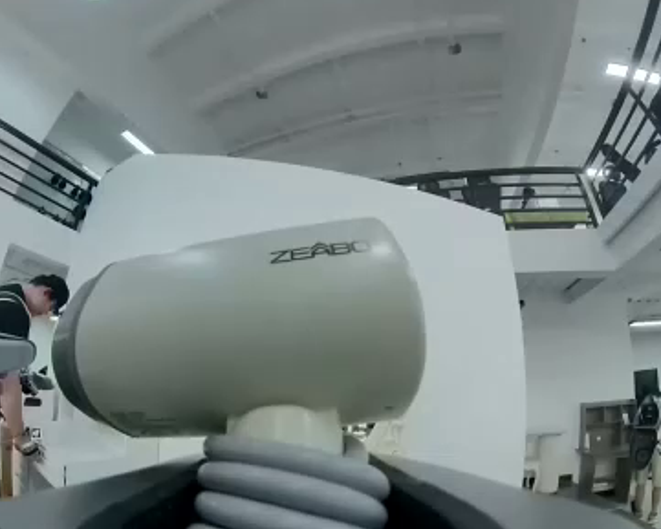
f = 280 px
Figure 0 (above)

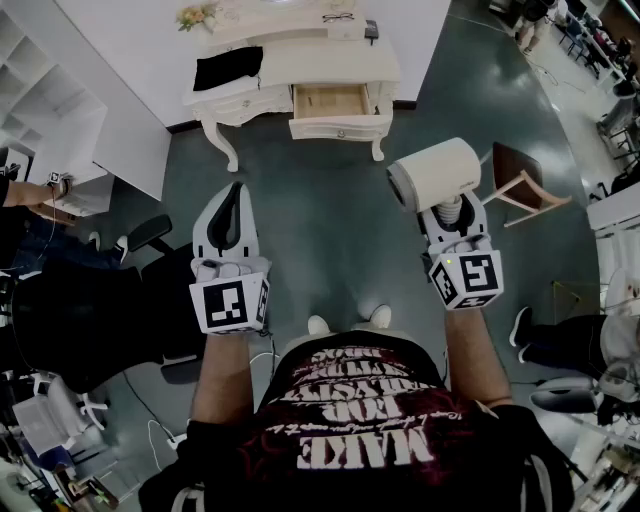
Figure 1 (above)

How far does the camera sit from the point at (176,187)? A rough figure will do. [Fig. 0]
2.1 m
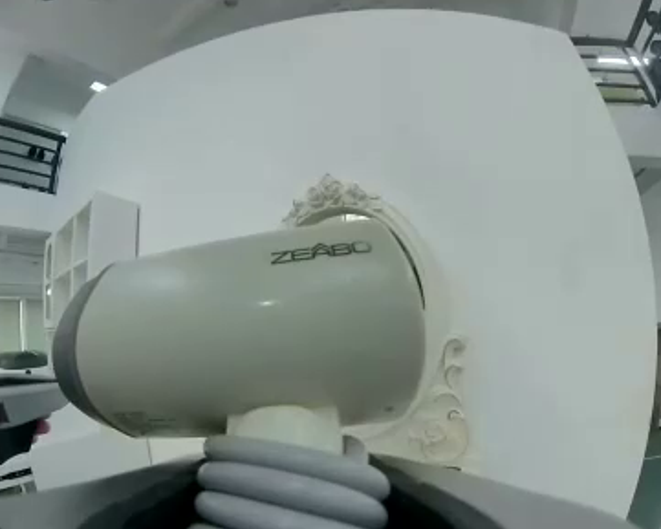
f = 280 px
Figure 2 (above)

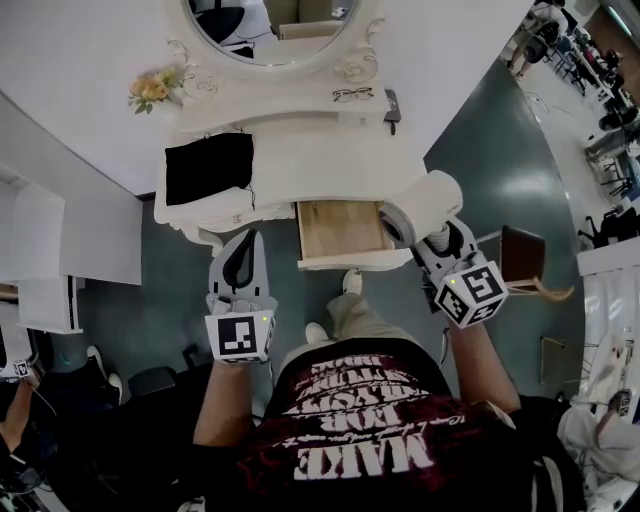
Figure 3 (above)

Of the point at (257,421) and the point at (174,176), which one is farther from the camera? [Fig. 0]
the point at (174,176)
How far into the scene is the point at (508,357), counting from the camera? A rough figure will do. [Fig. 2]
0.5 m
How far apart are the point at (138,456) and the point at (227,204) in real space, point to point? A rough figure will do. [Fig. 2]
1.3 m
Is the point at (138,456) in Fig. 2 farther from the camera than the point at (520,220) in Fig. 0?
no
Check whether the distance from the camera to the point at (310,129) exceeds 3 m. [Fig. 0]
yes
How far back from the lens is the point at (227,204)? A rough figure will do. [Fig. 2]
0.9 m
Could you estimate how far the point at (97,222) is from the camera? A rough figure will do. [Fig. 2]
1.1 m
